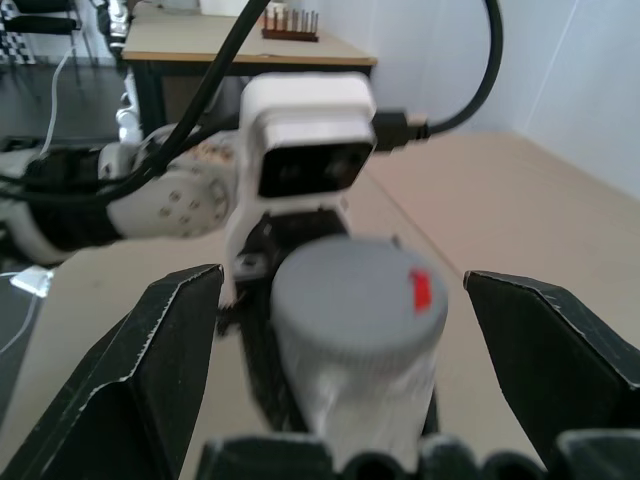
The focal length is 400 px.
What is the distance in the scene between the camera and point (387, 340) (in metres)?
0.092

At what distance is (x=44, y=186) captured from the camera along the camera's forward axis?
0.729 feet

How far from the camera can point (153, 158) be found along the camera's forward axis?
15.6cm

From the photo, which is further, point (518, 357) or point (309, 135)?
point (309, 135)

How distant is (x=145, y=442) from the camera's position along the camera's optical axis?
62 mm

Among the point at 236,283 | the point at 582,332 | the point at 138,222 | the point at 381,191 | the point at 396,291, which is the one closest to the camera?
the point at 582,332

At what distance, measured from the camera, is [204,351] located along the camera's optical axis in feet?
0.282

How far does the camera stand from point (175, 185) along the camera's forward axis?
22.5 cm

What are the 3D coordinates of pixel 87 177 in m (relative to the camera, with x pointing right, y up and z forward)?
(-0.130, 0.035, 0.224)

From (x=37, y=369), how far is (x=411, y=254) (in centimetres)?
30.9

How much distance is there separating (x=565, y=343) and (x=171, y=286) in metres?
0.072

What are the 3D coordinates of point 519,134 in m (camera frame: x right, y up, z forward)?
(0.440, 0.227, 0.849)

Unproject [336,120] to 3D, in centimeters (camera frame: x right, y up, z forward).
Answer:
(0.7, 4.1, 13.5)

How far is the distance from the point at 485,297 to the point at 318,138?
71mm

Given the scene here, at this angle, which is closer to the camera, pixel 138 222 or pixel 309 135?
pixel 309 135

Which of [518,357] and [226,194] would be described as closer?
[518,357]

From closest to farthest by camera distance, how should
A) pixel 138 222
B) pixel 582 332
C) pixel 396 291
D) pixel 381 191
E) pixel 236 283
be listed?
pixel 582 332 → pixel 396 291 → pixel 236 283 → pixel 138 222 → pixel 381 191

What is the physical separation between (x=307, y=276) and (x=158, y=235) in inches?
6.74

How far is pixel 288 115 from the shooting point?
0.131 m

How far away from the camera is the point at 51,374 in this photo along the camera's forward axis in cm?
29.1

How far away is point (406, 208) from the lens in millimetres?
541

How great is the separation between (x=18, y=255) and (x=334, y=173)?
21.2 centimetres
